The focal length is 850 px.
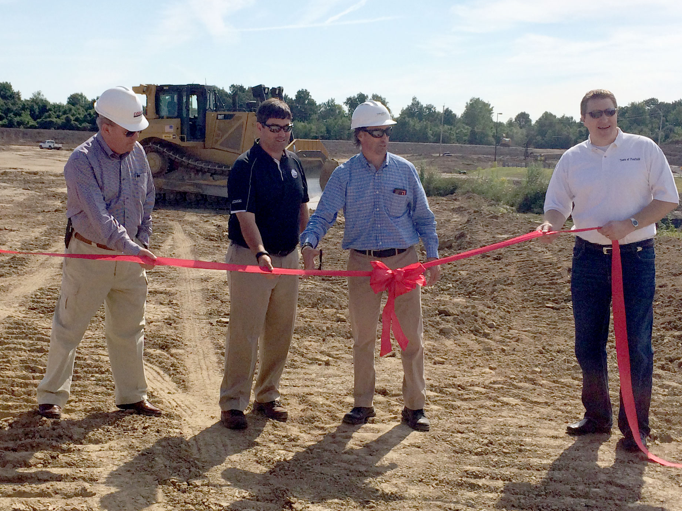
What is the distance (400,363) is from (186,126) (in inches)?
587

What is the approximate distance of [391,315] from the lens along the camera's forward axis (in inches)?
199

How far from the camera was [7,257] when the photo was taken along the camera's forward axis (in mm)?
11044

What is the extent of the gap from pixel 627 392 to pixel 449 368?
2.24m

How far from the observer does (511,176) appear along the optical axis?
2907 cm

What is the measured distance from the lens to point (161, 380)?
6.24 meters

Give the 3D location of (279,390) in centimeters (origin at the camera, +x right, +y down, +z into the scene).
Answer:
(-44, 97, 613)

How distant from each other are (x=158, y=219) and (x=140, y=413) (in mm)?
12045

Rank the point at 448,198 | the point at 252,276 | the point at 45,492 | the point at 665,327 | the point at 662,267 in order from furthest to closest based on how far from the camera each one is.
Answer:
the point at 448,198 > the point at 662,267 > the point at 665,327 > the point at 252,276 > the point at 45,492

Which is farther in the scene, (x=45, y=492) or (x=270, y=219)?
(x=270, y=219)

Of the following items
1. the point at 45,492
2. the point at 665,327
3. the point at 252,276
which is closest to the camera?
the point at 45,492

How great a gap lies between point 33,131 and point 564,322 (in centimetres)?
6069

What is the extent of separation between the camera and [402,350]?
5262mm

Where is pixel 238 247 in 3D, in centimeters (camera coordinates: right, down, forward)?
(-61, -5, 509)

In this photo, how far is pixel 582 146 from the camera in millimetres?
5201

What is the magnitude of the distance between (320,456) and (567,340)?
13.0ft

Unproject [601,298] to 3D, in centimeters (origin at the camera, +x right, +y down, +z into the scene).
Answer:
(150, 25, 501)

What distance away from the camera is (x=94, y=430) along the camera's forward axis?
4.95m

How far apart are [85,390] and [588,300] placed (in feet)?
10.9

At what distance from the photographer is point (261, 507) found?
410 centimetres

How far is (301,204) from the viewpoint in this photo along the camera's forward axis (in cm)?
525

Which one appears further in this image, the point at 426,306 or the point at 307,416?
the point at 426,306

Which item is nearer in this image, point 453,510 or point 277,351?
point 453,510
